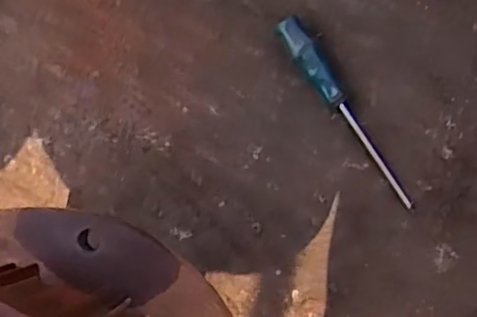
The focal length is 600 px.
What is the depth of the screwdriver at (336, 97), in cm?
59.7
